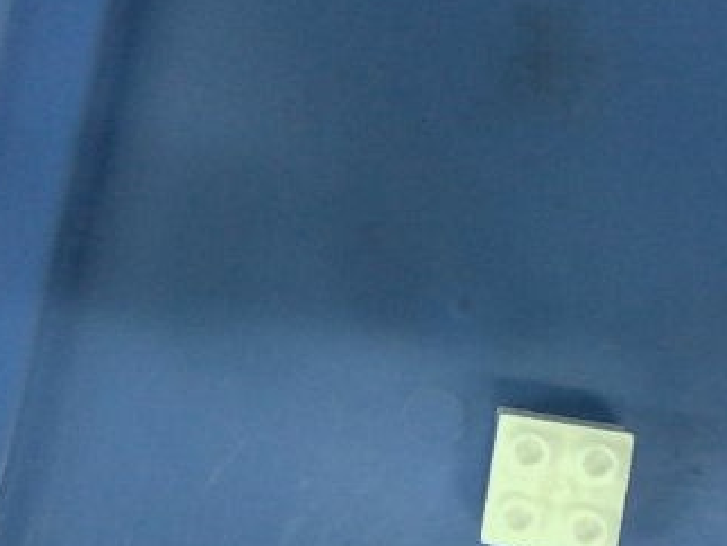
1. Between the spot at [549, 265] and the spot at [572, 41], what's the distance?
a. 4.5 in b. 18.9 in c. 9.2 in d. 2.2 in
d
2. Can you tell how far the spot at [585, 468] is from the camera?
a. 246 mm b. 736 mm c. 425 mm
a
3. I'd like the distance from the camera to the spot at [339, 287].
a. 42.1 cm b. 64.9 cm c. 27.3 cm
c
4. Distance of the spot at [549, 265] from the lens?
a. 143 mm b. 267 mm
b
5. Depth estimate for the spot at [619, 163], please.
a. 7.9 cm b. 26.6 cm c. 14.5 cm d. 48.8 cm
b
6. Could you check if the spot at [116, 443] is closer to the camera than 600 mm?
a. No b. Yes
b
